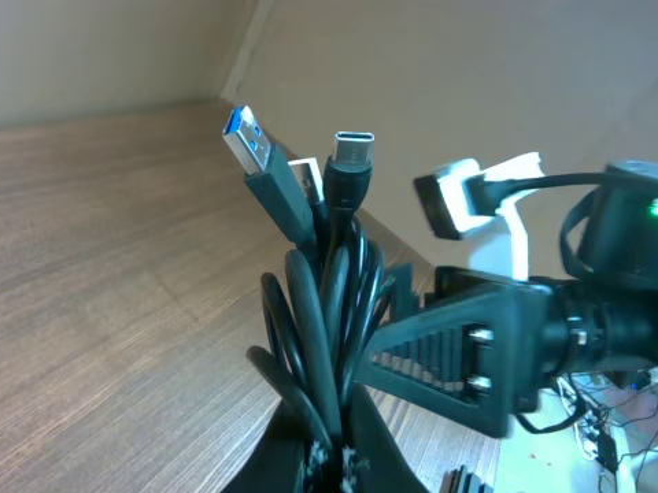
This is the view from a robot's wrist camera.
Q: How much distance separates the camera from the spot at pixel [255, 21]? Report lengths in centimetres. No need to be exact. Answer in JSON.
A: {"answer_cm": 88}
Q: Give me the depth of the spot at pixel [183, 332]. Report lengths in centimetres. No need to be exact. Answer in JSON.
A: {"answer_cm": 51}
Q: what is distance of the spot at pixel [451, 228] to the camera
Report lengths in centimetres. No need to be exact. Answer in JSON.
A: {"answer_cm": 25}
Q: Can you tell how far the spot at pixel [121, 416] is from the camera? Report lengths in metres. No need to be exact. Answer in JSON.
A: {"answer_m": 0.41}
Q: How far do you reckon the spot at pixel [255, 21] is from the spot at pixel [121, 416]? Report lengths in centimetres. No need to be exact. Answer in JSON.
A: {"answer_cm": 77}
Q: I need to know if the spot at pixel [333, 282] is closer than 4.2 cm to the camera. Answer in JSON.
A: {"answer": false}
